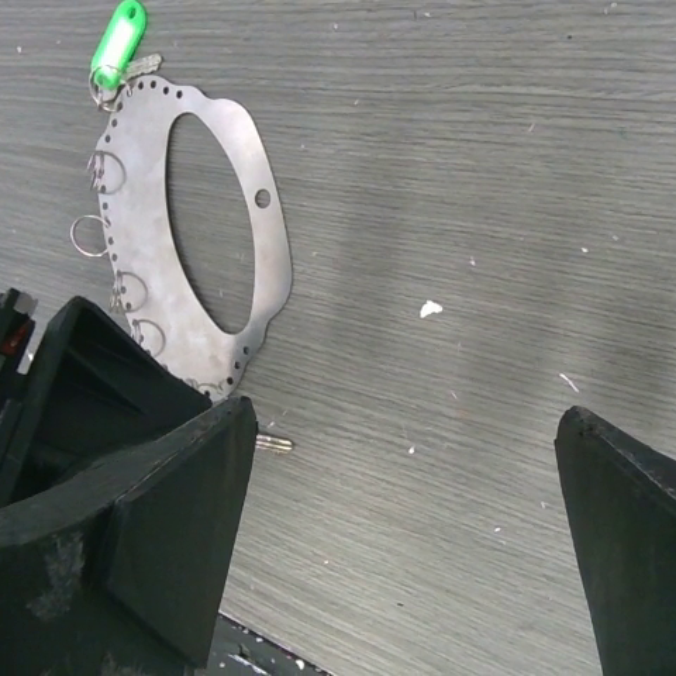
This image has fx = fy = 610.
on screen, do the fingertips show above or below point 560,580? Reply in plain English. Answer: The fingertips appear above point 560,580 in the camera image.
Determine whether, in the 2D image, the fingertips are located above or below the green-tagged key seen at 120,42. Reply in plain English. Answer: In the 2D image, the fingertips are below the green-tagged key seen at 120,42.
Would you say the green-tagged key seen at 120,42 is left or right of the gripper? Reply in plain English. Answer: From what I can see, left.
